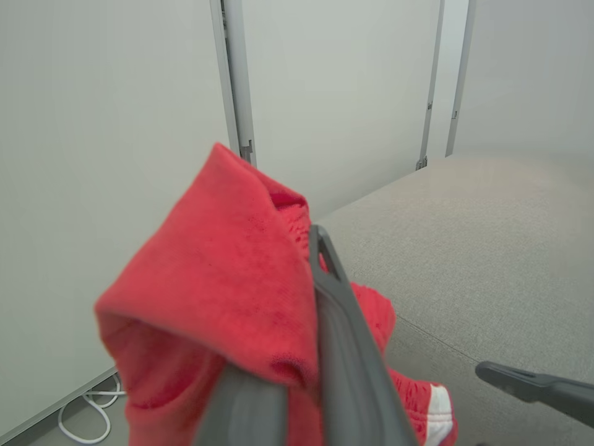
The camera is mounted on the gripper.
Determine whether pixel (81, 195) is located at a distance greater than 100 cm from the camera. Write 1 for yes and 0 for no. 0
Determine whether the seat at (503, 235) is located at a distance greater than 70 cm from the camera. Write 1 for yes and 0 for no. 0
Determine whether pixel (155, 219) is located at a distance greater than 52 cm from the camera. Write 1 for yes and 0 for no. 1
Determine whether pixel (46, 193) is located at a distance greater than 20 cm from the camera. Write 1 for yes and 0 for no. 1
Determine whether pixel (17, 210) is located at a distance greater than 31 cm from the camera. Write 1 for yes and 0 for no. 1
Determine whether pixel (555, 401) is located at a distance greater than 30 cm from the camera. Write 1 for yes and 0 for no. 0
